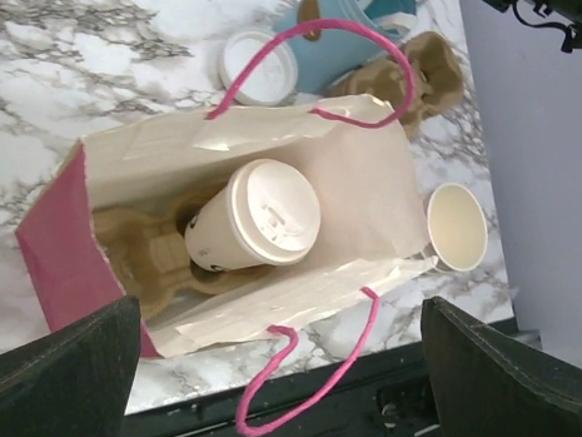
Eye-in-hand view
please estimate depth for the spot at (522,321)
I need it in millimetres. 876
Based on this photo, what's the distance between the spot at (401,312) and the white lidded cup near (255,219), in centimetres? 37.8
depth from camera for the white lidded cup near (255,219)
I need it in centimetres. 37.9
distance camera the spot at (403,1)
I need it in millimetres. 587
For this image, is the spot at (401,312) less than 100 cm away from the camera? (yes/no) yes
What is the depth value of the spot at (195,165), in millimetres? 362
